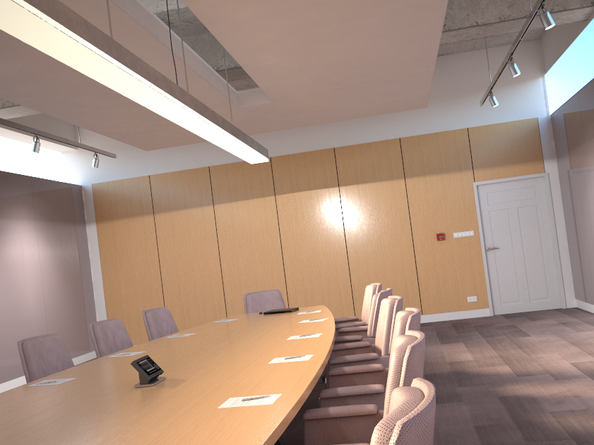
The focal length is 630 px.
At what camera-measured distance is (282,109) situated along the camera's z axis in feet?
24.8

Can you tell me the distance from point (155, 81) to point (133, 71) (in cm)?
33

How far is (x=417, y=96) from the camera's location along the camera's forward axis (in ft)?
25.3

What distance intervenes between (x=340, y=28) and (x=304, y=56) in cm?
65

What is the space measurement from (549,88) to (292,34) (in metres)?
6.14

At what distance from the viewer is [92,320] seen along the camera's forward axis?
10.9 metres

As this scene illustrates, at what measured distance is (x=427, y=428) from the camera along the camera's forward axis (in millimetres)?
1392

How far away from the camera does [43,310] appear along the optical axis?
945 cm

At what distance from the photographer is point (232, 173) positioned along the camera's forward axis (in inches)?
421

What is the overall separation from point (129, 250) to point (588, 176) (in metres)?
7.38

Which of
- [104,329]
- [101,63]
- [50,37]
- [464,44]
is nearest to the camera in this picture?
[50,37]

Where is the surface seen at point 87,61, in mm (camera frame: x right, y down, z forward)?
(-1031, -791, 3104)

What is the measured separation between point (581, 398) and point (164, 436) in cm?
364

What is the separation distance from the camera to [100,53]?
3.05m

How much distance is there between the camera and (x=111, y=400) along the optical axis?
296 centimetres

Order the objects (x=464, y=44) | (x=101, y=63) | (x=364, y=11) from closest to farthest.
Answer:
1. (x=101, y=63)
2. (x=364, y=11)
3. (x=464, y=44)

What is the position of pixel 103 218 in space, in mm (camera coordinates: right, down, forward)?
(-3410, -61, 11056)

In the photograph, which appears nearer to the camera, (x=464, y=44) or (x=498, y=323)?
(x=498, y=323)

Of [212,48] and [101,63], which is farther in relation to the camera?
[212,48]

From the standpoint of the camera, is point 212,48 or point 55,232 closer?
point 212,48

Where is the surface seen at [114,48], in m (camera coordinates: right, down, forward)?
(-0.93, -0.89, 3.22)

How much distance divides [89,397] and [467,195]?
8017 mm

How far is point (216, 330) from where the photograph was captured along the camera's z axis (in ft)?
18.4
